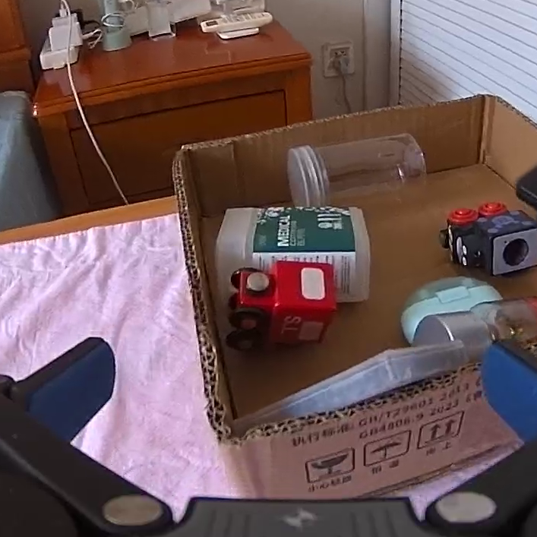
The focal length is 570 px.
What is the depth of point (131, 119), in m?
0.89
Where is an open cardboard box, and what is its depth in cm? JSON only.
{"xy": [457, 428], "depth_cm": 22.2}
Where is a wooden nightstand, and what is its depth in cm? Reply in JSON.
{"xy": [169, 95], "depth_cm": 89.4}
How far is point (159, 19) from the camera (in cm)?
104.6
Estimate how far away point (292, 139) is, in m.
0.41
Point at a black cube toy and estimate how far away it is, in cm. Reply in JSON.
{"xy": [492, 243], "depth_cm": 31.3}
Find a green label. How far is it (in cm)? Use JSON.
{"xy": [294, 242], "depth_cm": 30.2}
